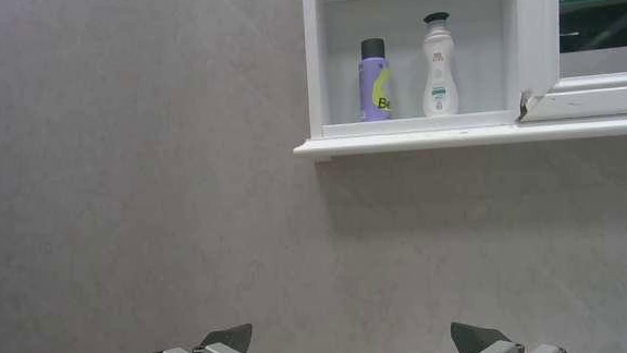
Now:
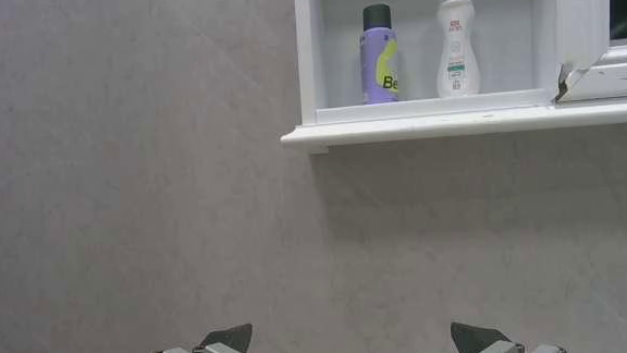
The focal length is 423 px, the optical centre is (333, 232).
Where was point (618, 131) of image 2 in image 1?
[573, 144]
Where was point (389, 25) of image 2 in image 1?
[383, 55]
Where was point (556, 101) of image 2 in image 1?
[519, 121]
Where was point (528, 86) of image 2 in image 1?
[498, 108]
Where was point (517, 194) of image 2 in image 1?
[491, 197]
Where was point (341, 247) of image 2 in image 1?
[341, 243]
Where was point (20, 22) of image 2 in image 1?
[57, 45]
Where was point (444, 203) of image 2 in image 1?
[430, 204]
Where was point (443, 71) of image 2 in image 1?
[428, 94]
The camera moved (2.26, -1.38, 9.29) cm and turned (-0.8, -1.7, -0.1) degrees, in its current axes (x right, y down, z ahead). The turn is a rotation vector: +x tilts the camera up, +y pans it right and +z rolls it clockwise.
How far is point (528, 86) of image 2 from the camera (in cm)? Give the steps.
Match in image 1: (498, 108)
Lens distortion: small
Without the rotation = (498, 108) rotated by (0.8, 1.7, 0.1) degrees = (514, 100)
Parallax in x = 514 - 528 = -14 px
Pixels from centre = 514 - 333 = 181 px
Depth = (focal length * move right - pixels from centre * move ahead) / parallax = (423 * 2.26 - 181 * 9.29) / (-14) = (955.98 - 1681.49) / (-14) = -725.51 / (-14) = 51.8 cm
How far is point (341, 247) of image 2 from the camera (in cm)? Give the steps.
Match in image 1: (341, 243)
Lens distortion: small
Without the rotation = (341, 243) rotated by (0.8, 1.7, 0.1) degrees = (354, 237)
Parallax in x = 354 - 341 = 13 px
Pixels from centre = 354 - 333 = 21 px
Depth = (focal length * move right - pixels from centre * move ahead) / parallax = (423 * 2.26 - 21 * 9.29) / 13 = (955.98 - 195.09) / 13 = 760.89 / 13 = 58.5 cm
